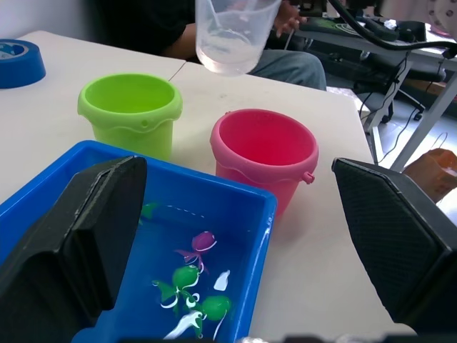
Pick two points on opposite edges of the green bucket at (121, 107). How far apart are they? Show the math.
Real size ~ 10.9 cm
Opposite edges: (79, 95), (172, 122)
Size in pixels = sqrt((172 - 79)**2 + (122 - 95)**2) = 97 px
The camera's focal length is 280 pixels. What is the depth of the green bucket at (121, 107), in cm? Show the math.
Depth = focal length * real size / size in pixels = 280 * 10.9 / 97 = 31.5 cm
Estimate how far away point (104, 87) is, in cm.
36.1
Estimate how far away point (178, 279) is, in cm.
24.7
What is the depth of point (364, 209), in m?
0.081
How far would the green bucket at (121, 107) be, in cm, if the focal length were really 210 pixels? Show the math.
Depth = focal length * real size / size in pixels = 210 * 10.9 / 97 = 23.6 cm
